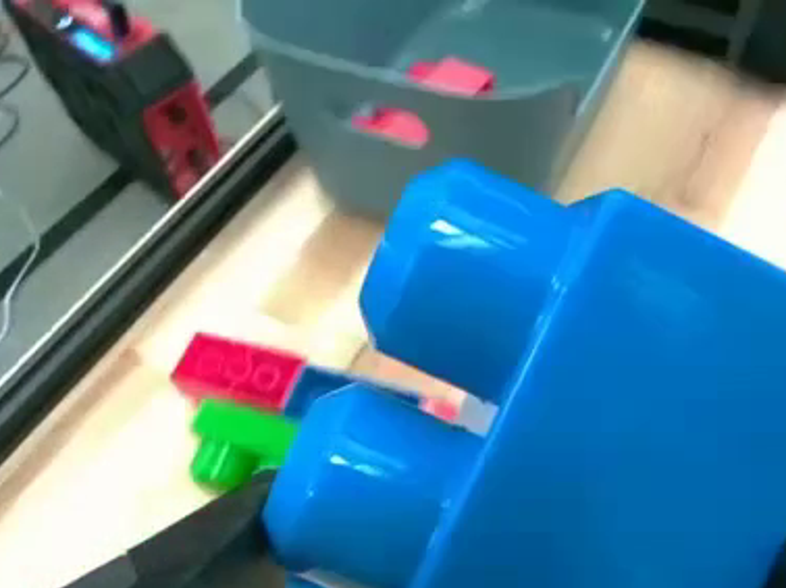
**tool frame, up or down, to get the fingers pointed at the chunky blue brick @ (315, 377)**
Move down.

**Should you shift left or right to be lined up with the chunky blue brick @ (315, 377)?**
That's left.

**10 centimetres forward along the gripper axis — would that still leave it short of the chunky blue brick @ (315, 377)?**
yep

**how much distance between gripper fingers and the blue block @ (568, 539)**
Around 34 millimetres, I'd say.

